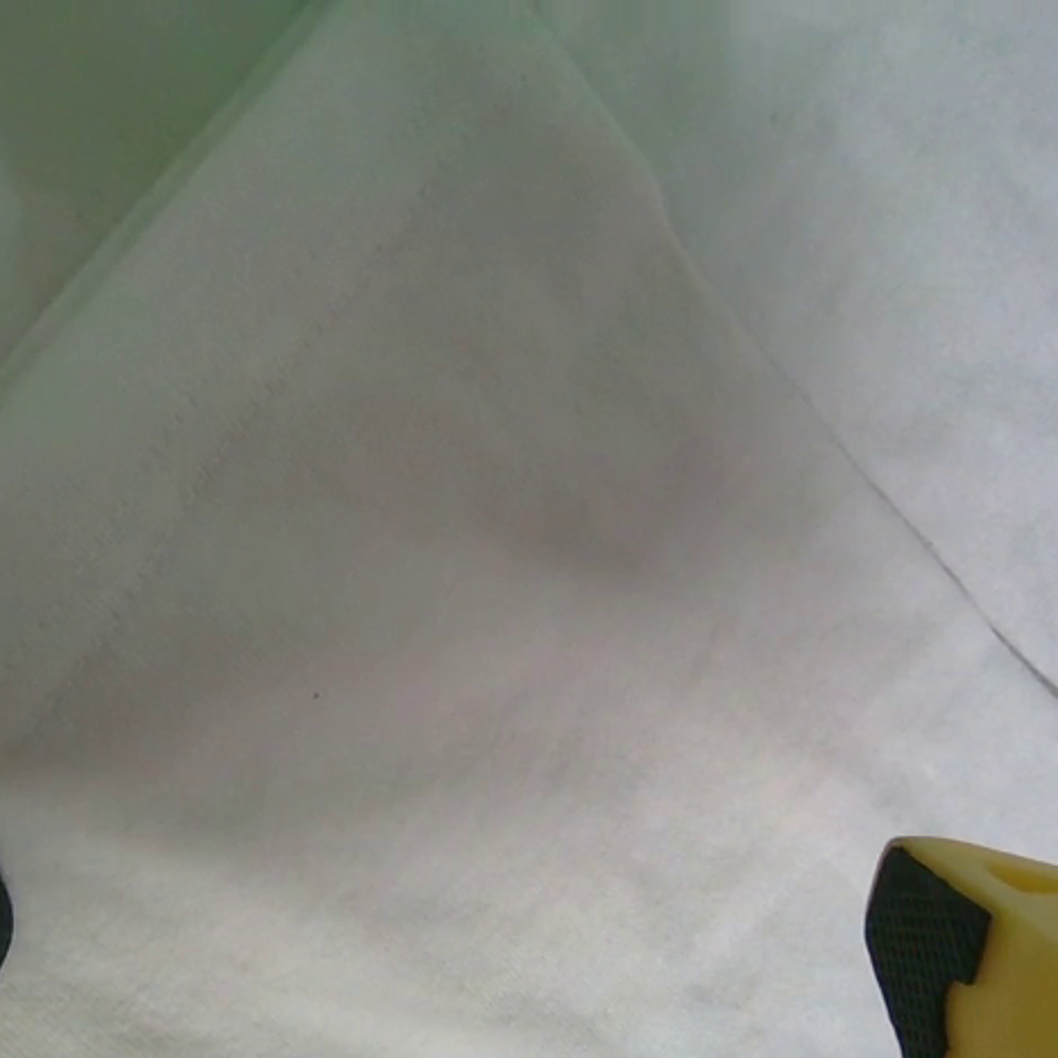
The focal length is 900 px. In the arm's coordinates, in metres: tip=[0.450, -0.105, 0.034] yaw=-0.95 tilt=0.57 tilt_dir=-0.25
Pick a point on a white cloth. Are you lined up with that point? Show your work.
White cloth: at (424, 667)
Going straight down, the gripper lands at: (355, 811)
Error right in the image: about 0.009 m
Error up in the image: about 0.017 m
Image right, in the arm's axes = (cos(yaw), sin(yaw)) = (cos(-0.95), sin(-0.95)) = (0.582, -0.813)
Image up, in the arm's axes = (-sin(yaw), cos(yaw)) = (0.813, 0.582)
Move = error right * image right + error up * image up = 0.009 * (0.582, -0.813) + 0.017 * (0.813, 0.582) = (0.019, 0.003) m
Goal = tip + move = (0.450, -0.105) + (0.019, 0.003) = (0.469, -0.102) m
Length of the move = sqrt(0.019^2 + 0.003^2) = 0.019 m
Lined up (within 0.02 m)? 0.019 < 0.02, so yes
